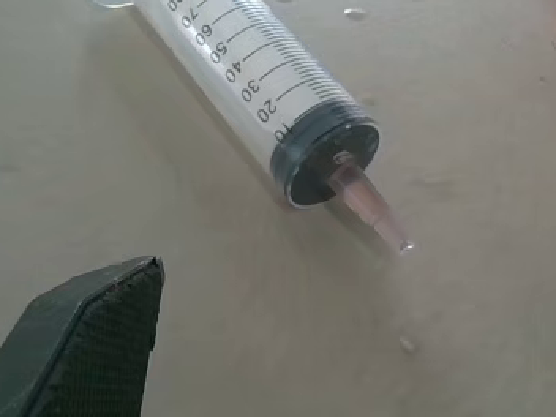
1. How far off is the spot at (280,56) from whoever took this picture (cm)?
20cm
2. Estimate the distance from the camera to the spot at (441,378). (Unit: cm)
17cm
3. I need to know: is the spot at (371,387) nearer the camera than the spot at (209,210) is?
Yep
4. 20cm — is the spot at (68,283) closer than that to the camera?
Yep
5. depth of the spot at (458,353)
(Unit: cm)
18cm
